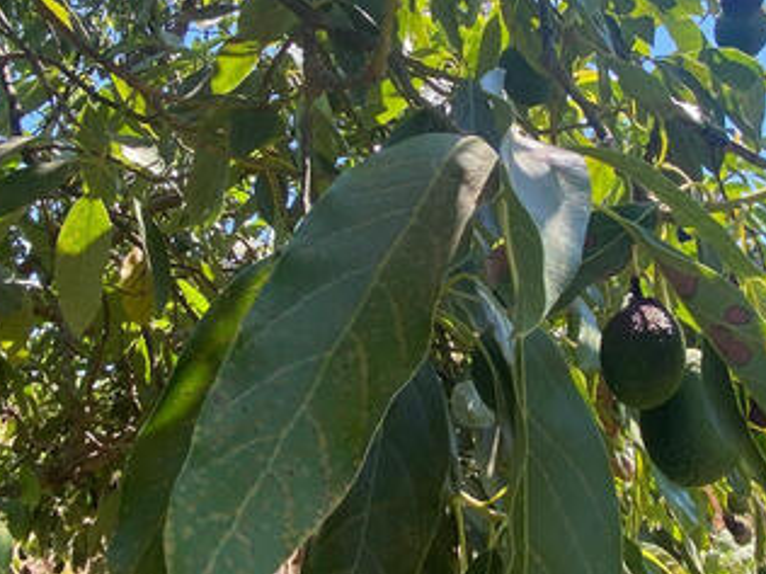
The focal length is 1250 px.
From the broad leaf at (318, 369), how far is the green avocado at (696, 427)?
28.7 cm.
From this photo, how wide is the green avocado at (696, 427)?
6.8 cm.
